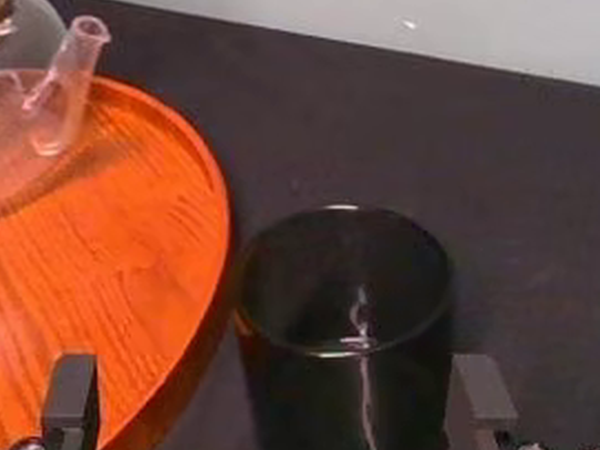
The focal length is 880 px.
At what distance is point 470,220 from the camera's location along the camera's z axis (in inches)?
14.55

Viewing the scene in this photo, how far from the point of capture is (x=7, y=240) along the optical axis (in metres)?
0.382

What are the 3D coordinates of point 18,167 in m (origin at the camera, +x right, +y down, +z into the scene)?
(-0.125, -0.025, 0.379)

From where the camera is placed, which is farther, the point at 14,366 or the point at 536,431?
the point at 14,366

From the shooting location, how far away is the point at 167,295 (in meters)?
0.343

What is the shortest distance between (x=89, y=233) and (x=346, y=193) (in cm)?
11.5

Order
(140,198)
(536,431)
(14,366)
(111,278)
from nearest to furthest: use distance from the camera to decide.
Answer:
(536,431)
(14,366)
(111,278)
(140,198)

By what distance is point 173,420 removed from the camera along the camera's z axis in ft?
0.971

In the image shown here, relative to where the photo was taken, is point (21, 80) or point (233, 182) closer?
point (21, 80)

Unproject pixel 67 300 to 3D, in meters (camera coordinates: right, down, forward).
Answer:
(-0.093, 0.030, 0.348)

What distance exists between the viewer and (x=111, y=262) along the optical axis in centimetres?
36.3

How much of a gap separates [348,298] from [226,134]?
0.552 feet

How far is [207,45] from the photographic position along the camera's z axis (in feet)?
1.746

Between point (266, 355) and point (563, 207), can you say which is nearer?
point (266, 355)

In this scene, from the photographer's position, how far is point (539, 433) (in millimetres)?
282

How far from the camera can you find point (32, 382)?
314 mm

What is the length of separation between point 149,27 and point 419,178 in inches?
9.84

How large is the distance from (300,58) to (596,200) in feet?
0.658

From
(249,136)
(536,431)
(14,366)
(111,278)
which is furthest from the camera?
(249,136)

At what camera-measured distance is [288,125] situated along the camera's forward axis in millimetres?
445

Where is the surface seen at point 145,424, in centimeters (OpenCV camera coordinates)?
(-4.9, 6.2, 28.2)

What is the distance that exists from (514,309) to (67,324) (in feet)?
0.547

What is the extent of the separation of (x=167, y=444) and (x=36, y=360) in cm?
6.5
